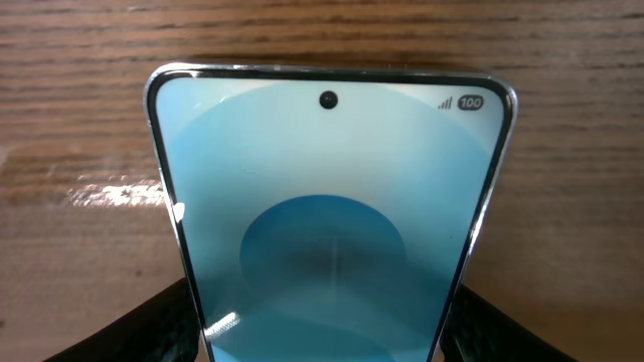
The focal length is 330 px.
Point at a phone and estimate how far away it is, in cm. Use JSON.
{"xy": [329, 164], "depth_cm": 6.8}
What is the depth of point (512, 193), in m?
0.09
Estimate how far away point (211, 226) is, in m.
0.07
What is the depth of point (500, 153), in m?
0.07
